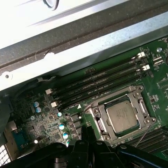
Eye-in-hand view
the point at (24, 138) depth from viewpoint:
21.0 centimetres
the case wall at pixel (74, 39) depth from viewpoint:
6.9 centimetres
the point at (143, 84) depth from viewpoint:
22.9 centimetres
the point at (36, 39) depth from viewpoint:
6.7 centimetres
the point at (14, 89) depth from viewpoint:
15.0 centimetres
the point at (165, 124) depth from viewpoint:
23.0 centimetres
